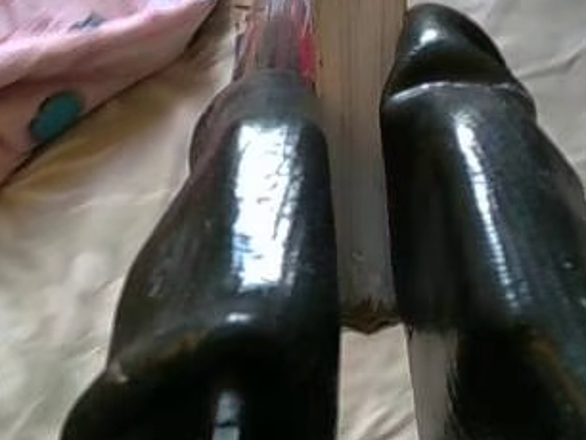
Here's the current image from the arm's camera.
Query: Going by depth from the camera, is point 94,83 the nearer one relative to point 391,293?
(A) No
(B) Yes
Result: A
Query: I need to know: is point 516,123 over 9 centimetres from the camera?
(A) No
(B) Yes
Result: A
Query: Point 12,102 and point 544,154: which is further from the camera?
(A) point 12,102
(B) point 544,154
Result: A
